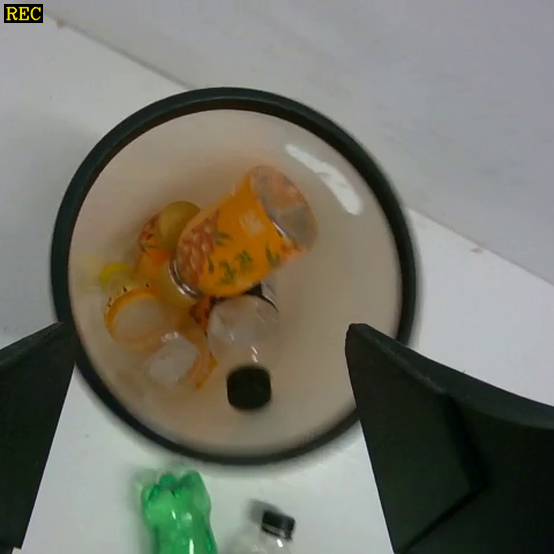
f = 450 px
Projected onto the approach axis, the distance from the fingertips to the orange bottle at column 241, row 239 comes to 5 in.
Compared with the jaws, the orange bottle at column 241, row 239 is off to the right.
